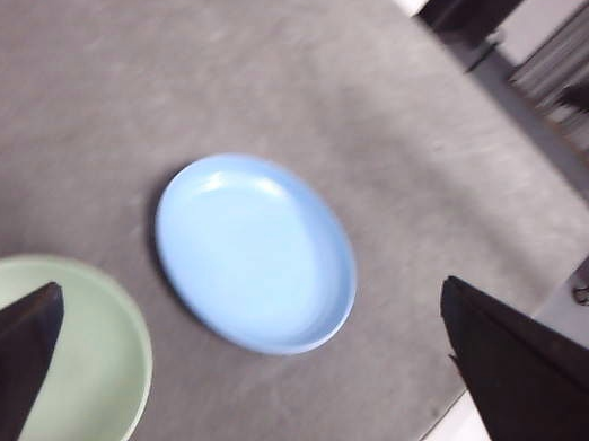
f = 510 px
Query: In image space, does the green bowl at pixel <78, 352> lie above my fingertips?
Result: no
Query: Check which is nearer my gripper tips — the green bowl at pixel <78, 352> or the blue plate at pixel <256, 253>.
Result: green bowl
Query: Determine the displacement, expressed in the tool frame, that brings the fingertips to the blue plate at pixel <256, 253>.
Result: 0.1 cm right, then 17.3 cm down, then 32.3 cm forward
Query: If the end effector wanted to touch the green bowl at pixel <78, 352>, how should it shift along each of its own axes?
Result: 12.4 cm left, then 17.4 cm down, then 18.8 cm forward
